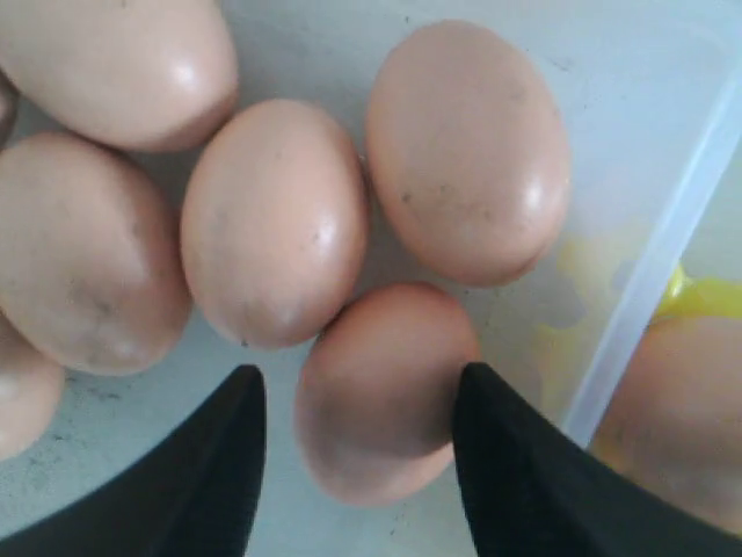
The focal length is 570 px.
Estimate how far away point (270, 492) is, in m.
0.174
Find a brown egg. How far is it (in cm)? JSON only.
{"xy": [467, 145], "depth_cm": 10.3}
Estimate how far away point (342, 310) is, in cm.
12.7
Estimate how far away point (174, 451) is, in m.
0.083
